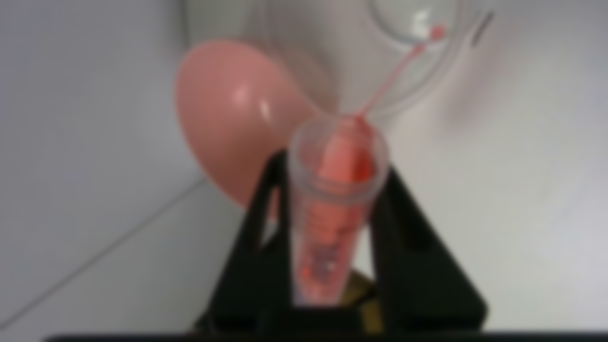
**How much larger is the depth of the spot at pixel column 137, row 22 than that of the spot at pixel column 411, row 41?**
Roughly 0.060 meters.

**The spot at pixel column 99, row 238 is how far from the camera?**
Roughly 0.330 meters.

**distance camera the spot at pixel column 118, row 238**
Roughly 0.356 meters.

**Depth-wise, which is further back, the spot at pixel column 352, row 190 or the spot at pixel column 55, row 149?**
The spot at pixel column 55, row 149.

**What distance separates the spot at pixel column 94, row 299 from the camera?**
Roughly 0.367 meters.

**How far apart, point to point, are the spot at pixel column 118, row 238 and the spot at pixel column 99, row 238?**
Roughly 0.027 meters.

